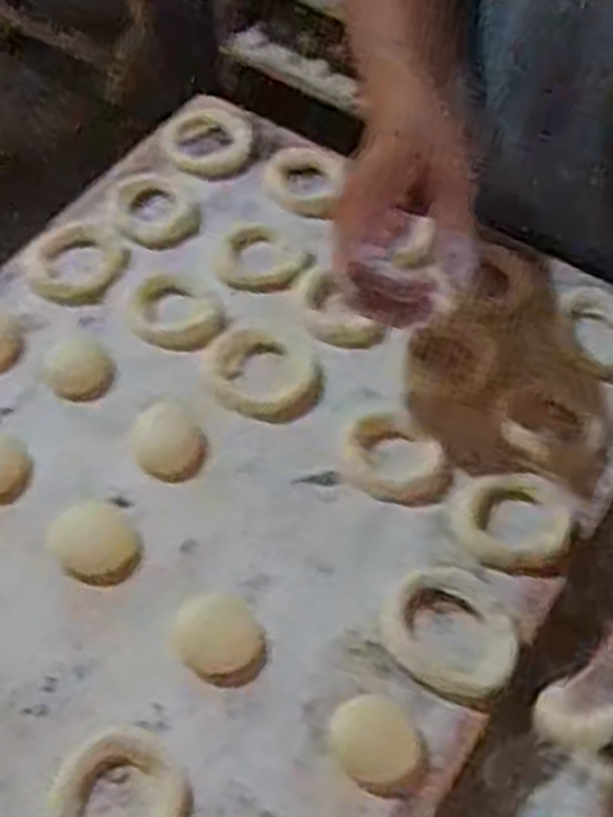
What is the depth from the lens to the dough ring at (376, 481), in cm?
59.2
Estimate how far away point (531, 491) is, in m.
0.557
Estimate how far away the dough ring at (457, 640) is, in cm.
52.7
